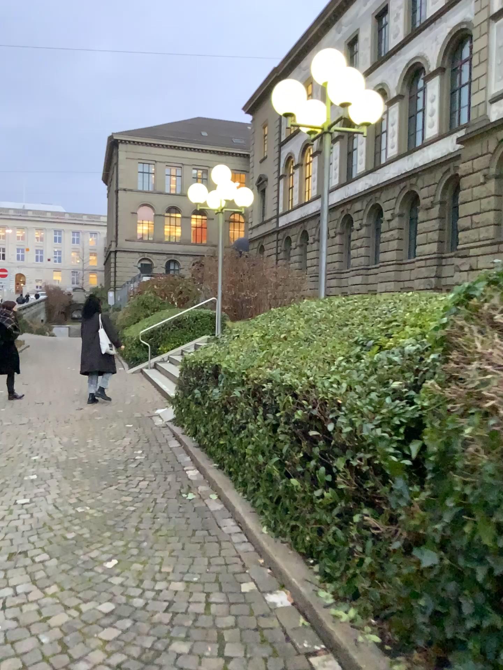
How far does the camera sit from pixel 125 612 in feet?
8.70

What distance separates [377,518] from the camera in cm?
247

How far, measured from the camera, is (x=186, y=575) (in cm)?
302

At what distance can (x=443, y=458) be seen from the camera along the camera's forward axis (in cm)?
219

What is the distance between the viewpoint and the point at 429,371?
2.95 m

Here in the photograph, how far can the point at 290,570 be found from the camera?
9.81ft

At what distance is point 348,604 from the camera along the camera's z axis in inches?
98.5

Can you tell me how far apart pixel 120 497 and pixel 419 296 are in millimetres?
2748

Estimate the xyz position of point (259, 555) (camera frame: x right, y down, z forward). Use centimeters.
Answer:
(5, 133, 325)

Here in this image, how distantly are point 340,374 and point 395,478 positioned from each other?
99 centimetres

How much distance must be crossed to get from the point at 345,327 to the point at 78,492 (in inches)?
97.2

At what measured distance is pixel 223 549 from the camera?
3.34 meters

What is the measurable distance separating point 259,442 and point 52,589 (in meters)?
1.49

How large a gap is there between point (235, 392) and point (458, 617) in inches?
108

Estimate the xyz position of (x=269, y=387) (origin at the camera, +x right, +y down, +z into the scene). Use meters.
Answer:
(0.14, 0.42, 3.89)

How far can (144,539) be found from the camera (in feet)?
11.5

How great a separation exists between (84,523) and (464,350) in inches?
110

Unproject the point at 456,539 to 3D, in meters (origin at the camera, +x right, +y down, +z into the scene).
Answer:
(0.70, 0.72, 1.89)
